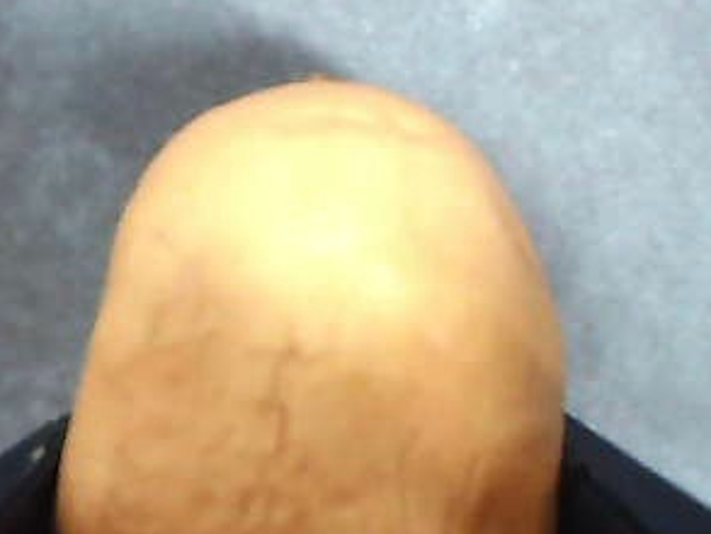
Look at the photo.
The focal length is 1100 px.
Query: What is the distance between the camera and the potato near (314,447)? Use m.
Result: The depth is 0.097 m.
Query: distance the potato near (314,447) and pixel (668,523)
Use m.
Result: roughly 0.033 m
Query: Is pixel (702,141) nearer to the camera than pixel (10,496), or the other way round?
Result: Pixel (10,496) is nearer.
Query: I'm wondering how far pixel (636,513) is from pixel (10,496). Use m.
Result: I get 0.059 m.
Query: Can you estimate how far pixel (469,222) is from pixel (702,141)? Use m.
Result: Roughly 0.083 m in a straight line.
